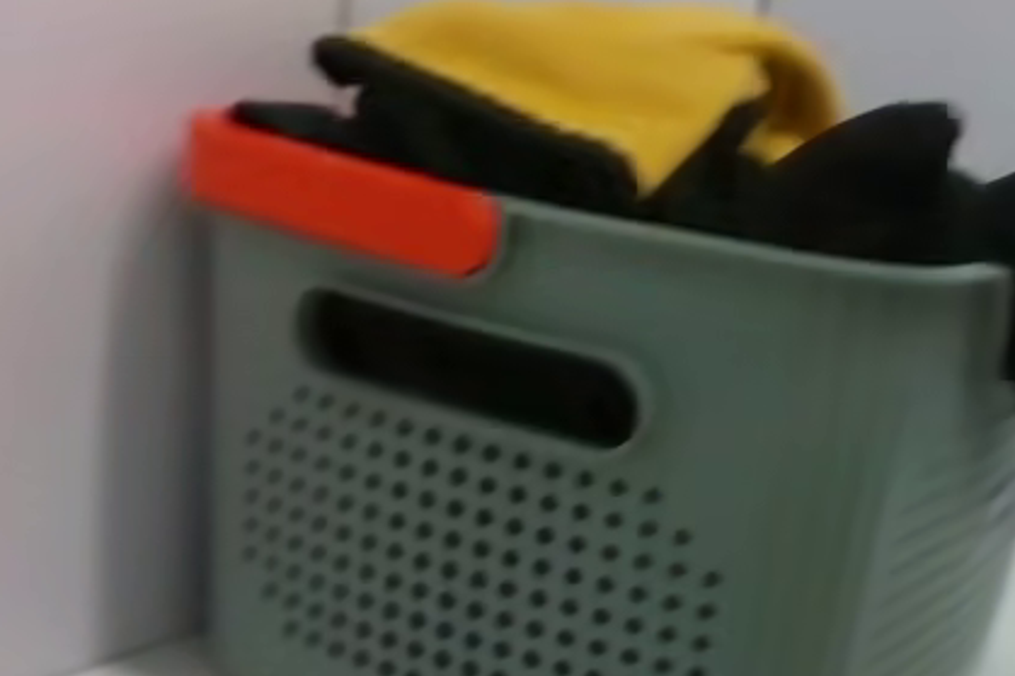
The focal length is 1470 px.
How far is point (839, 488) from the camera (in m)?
0.403
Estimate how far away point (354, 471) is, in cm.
45.4
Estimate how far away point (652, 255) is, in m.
0.386
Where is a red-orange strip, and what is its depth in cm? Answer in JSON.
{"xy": [381, 212], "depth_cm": 41.4}
